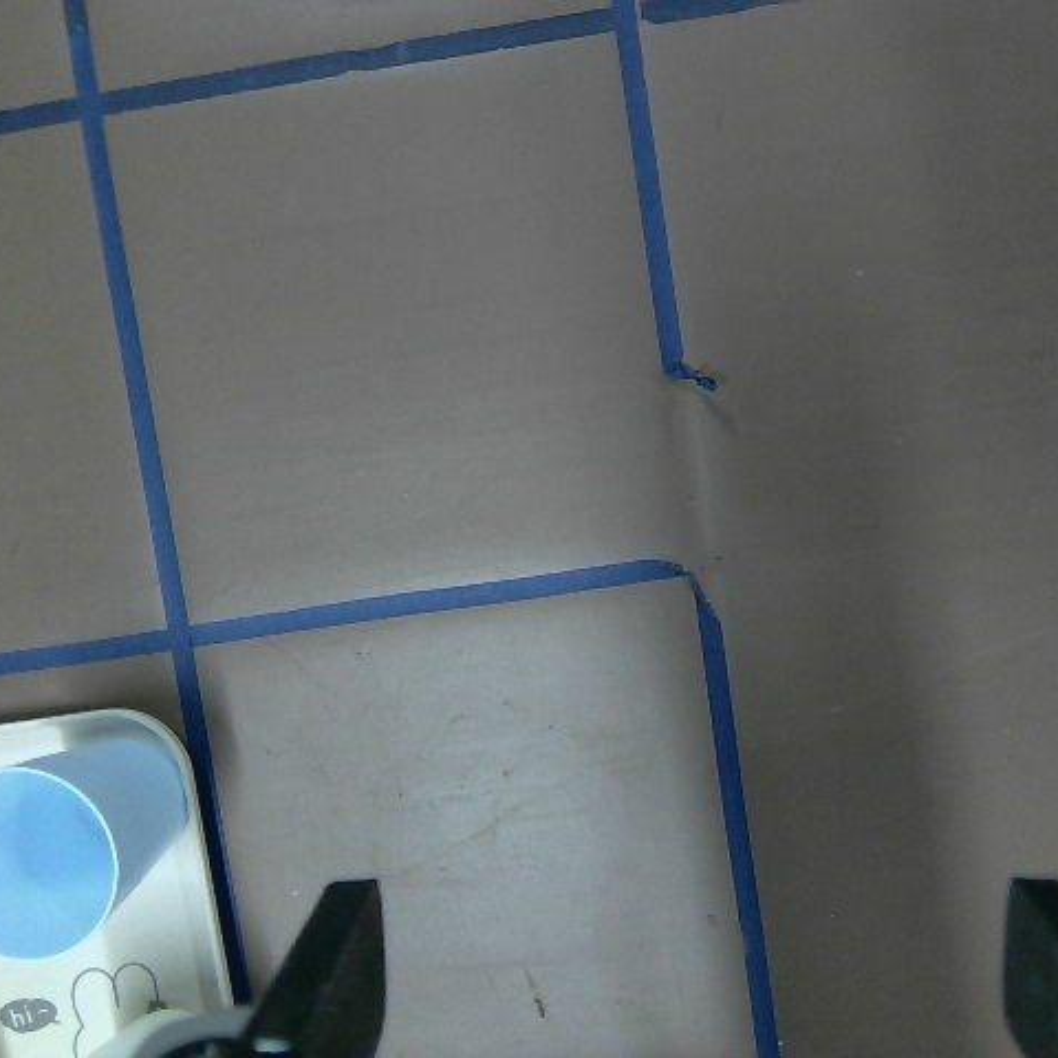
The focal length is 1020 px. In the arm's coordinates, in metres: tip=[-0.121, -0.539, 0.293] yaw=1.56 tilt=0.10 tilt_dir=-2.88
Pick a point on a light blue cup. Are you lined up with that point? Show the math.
Light blue cup: at (38, 847)
Spot straight below the gripper: (676, 649)
Gap right in the image ≈ -0.279 m
Gap up in the image ≈ -0.079 m
Image right, in the arm's axes = (cos(yaw), sin(yaw)) = (cos(1.56), sin(1.56)) = (0.011, 1.000)
Image up, in the arm's axes = (-sin(yaw), cos(yaw)) = (-1.000, 0.011)
Move = gap right * image right + gap up * image up = -0.279 * (0.011, 1.000) + (-0.079) * (-1.000, 0.011) = (0.076, -0.280) m
Goal = tip + move = (-0.121, -0.539) + (0.076, -0.280) = (-0.045, -0.819) m
Distance to move = sqrt(0.076^2 + (-0.280)^2) = 0.290 m
Lined up (within 0.02 m)? 0.290 >= 0.02, so no
